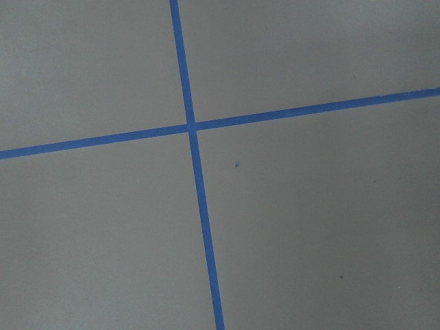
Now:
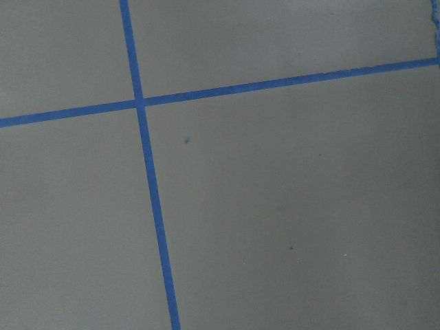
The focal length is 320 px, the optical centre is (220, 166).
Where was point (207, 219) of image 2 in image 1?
[255, 244]
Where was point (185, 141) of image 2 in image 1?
[236, 166]
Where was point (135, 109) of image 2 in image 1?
[187, 133]
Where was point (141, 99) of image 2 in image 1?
[193, 123]
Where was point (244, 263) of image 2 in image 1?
[292, 290]
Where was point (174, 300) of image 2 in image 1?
[221, 322]
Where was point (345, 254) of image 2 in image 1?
[399, 286]
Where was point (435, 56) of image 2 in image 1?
out of view
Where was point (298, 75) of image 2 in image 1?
[353, 99]
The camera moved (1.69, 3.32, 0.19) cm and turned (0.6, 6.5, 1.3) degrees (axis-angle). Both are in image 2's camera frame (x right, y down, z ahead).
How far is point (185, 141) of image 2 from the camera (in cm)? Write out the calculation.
Match in image 1: (236, 166)
Lens distortion: small
Corrected for the turn = (236, 166) rotated by (-0.6, -6.5, -1.3) degrees = (200, 169)
Disparity in y = 169 - 141 = 28 px
Pixels from centre = 169 - 166 = 3 px
Depth = (focal length * move down - pixels from centre * move ahead) / disparity = (320 * 3.32 - 3 * 0.19) / 28 = (1062.4 - 0.57) / 28 = 1061.83 / 28 = 37.9 cm
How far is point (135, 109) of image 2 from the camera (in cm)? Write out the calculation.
Match in image 1: (187, 133)
Lens distortion: small
Corrected for the turn = (187, 133) rotated by (-0.6, -6.5, -1.3) degrees = (149, 137)
Disparity in y = 137 - 109 = 28 px
Pixels from centre = 137 - 166 = -29 px
Depth = (focal length * move down - pixels from centre * move ahead) / disparity = (320 * 3.32 - (-29) * 0.19) / 28 = (1062.4 - (-5.51)) / 28 = 1067.91 / 28 = 38.1 cm
